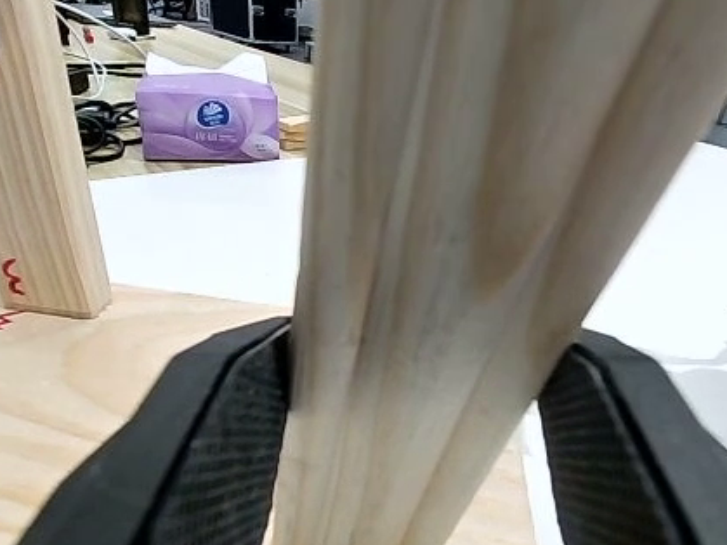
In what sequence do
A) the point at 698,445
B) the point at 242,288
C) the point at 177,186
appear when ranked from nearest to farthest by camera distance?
1. the point at 698,445
2. the point at 242,288
3. the point at 177,186

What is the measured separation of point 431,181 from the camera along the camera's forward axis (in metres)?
0.064

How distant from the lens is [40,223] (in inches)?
8.41

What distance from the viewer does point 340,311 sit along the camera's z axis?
7.6 cm

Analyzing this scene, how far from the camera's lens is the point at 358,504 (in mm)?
101

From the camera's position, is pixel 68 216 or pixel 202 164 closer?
pixel 68 216

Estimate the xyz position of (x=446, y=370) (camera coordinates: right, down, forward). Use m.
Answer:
(0.013, 0.015, 0.077)

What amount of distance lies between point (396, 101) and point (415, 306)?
26 millimetres

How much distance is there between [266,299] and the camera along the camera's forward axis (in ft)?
0.926

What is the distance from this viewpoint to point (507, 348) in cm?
7.3

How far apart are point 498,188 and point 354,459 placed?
0.057 metres

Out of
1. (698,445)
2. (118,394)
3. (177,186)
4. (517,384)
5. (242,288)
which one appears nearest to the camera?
(698,445)

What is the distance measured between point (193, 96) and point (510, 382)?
46.6 cm

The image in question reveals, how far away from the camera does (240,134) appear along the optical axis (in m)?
0.497

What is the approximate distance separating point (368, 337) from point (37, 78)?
187 millimetres

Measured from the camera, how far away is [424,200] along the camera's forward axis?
0.214ft

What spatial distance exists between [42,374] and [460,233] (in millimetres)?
167

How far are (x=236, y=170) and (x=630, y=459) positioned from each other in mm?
444

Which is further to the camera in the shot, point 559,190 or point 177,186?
point 177,186

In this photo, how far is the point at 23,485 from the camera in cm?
13.9

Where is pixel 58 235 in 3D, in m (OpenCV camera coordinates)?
(-0.114, -0.013, 0.213)

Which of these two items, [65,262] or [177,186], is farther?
[177,186]

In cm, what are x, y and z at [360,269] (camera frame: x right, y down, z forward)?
(0.0, 0.0, 7.2)
